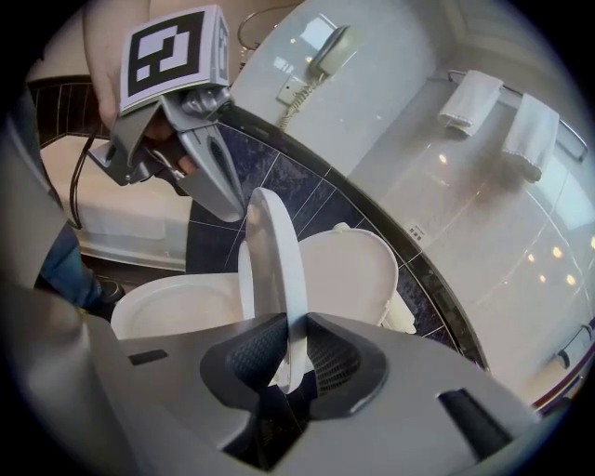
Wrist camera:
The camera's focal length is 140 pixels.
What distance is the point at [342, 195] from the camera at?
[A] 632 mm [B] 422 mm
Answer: [A] 632 mm
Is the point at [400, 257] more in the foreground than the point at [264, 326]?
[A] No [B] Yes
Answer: [A] No
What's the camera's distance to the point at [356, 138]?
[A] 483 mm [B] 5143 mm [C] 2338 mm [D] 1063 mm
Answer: [A] 483 mm
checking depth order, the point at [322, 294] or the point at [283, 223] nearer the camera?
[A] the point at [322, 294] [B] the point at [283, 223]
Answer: [B] the point at [283, 223]
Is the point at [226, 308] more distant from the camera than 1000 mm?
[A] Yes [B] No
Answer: [B] No
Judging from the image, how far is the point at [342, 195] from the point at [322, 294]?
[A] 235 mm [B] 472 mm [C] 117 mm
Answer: [B] 472 mm
